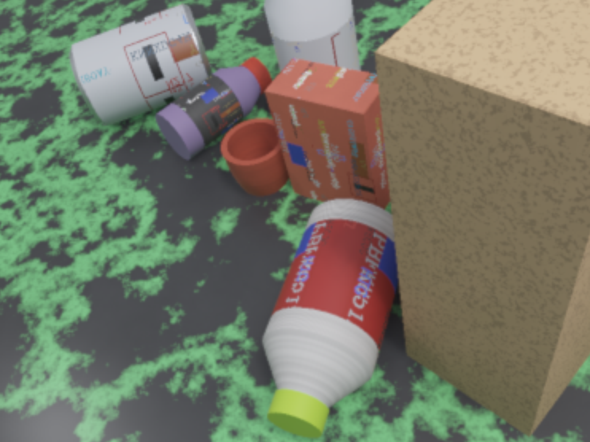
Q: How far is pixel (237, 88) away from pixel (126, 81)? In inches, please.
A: 3.8 inches
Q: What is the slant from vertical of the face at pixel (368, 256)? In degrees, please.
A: 55 deg
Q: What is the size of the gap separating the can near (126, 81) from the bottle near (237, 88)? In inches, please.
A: 0.3 inches
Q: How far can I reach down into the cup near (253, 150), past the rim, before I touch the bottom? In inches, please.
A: 1.3 inches
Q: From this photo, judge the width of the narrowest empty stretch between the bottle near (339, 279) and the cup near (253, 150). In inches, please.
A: 2.6 inches
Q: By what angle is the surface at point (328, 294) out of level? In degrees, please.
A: 9 deg
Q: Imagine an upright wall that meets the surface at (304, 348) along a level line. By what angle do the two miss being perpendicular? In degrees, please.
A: 36 deg
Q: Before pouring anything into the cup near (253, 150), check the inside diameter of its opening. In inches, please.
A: 1.6 inches
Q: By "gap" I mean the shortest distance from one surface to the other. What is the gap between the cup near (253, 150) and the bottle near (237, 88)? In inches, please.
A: 1.3 inches
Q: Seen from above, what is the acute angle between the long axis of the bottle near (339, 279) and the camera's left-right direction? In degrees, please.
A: 72 deg
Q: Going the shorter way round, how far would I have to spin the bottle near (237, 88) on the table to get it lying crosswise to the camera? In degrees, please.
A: 42 deg
